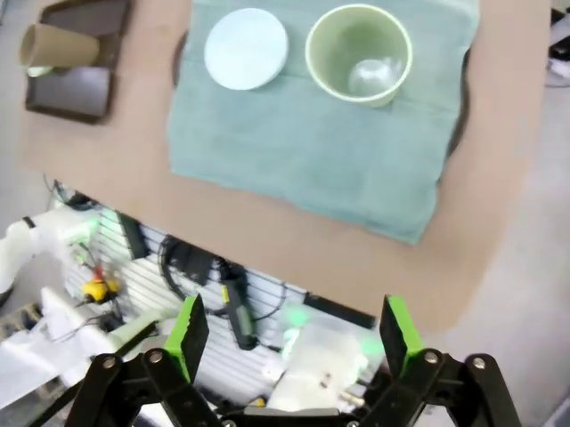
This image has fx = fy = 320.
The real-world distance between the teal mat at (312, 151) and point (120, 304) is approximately 0.791 metres.
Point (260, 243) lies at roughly 0.499 metres from the camera.
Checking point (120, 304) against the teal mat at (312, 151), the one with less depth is the teal mat at (312, 151).
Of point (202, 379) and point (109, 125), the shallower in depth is point (109, 125).
